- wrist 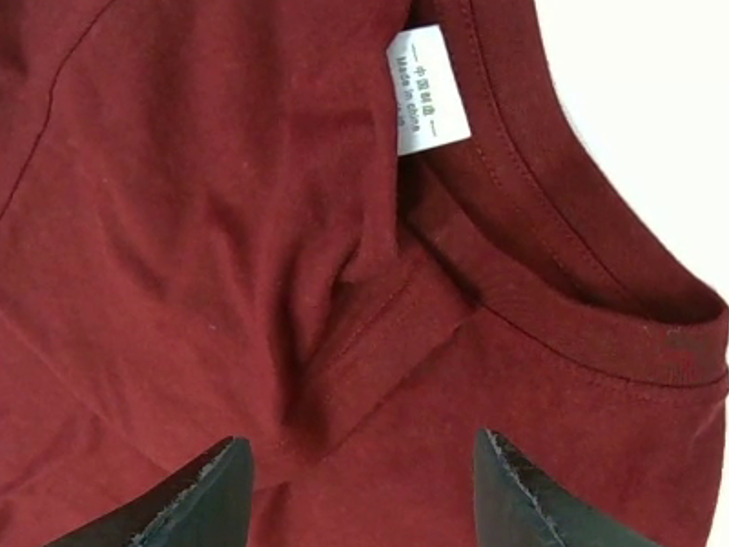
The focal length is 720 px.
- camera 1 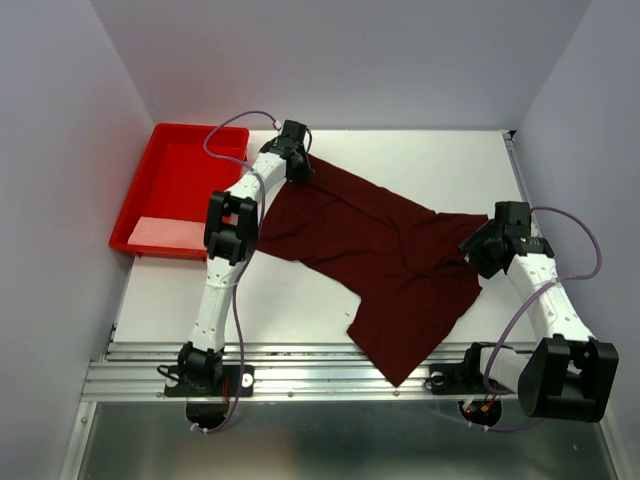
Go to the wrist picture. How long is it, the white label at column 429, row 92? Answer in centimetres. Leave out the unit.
3.1
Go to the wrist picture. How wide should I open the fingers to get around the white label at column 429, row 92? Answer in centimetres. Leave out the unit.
1.6
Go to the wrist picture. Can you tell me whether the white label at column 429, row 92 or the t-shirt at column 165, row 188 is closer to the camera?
white label
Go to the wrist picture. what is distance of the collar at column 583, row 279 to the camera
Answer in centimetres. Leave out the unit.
20.0
